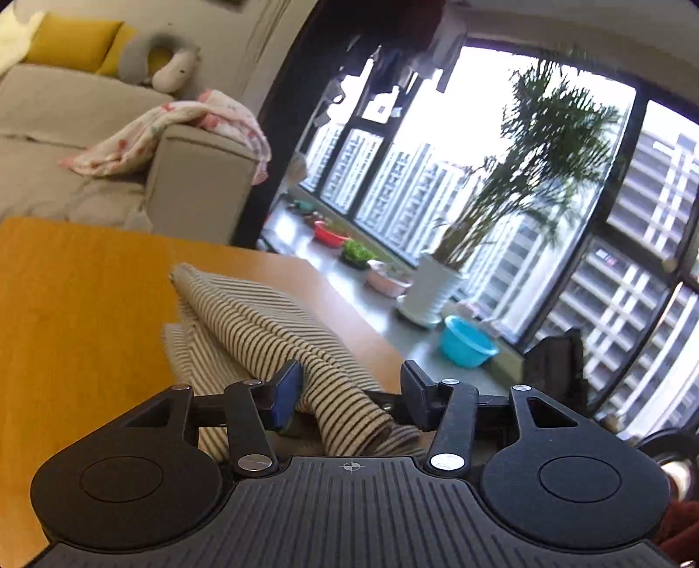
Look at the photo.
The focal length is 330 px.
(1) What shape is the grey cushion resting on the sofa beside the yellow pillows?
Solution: Curved, like a U-shaped neck pillow
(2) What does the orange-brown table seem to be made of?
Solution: Wood, or a wood-look material
(3) Give me the range from the camera to the wooden tabletop located at (83, 297). A rough figure will do.
Solution: 0.2 metres
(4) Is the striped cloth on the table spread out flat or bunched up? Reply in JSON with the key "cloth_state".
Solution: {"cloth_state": "bunched up"}
(5) What's the distance between the point at (70, 316) and the point at (266, 474)? A rough figure will do.
Solution: 0.3 metres
(6) the point at (266, 474) or the point at (214, 178) nearer to camera
Solution: the point at (266, 474)
(7) what's the real distance the wooden tabletop located at (83, 297) to the point at (362, 279)
A rough figure will do.
Solution: 2.1 metres
